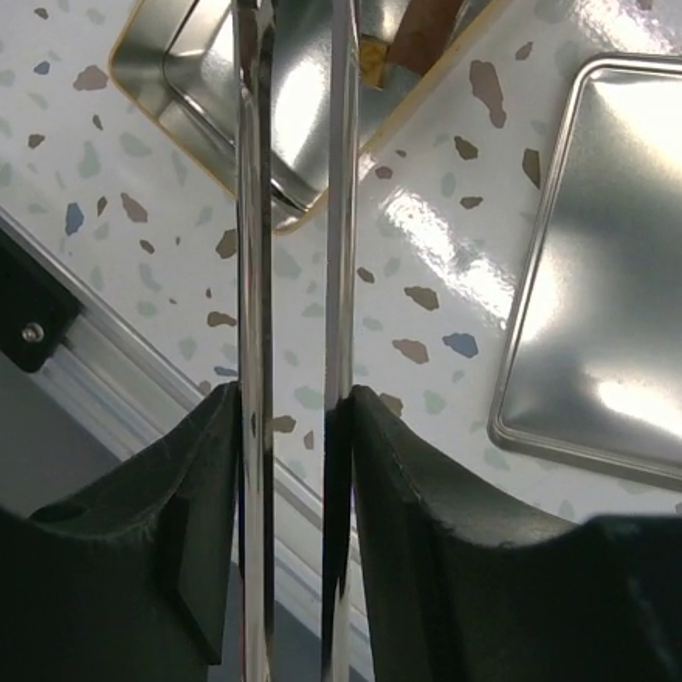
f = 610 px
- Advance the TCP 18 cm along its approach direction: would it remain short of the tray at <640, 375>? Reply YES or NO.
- NO.
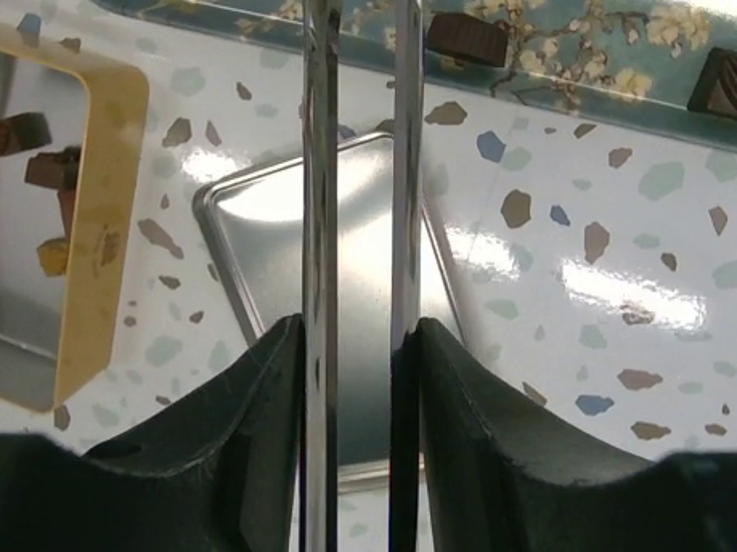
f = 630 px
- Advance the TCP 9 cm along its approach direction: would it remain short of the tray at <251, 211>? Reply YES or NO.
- YES.
